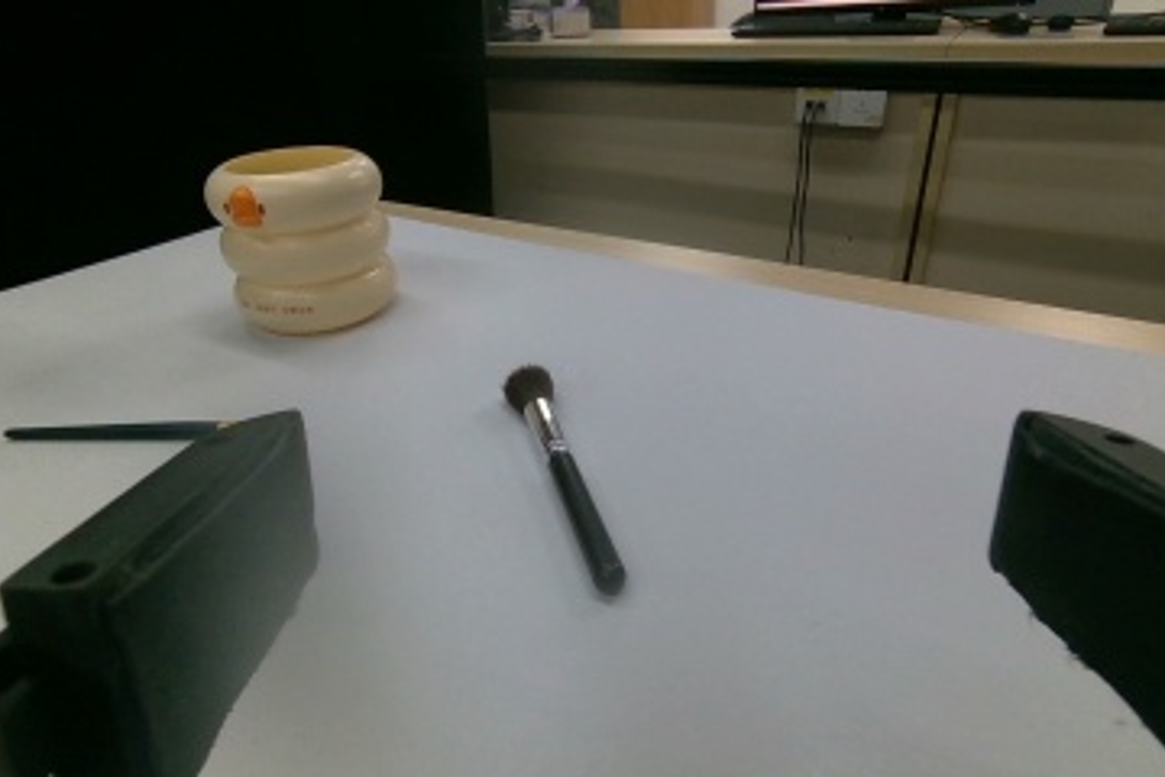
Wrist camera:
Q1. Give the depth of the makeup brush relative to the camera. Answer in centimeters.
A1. Approx. 28.7 cm.

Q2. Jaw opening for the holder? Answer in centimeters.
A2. Approx. 9.6 cm.

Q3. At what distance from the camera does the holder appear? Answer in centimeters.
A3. Approx. 40.8 cm.

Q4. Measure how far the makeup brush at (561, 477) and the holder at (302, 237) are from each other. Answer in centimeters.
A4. Approx. 23.2 cm.

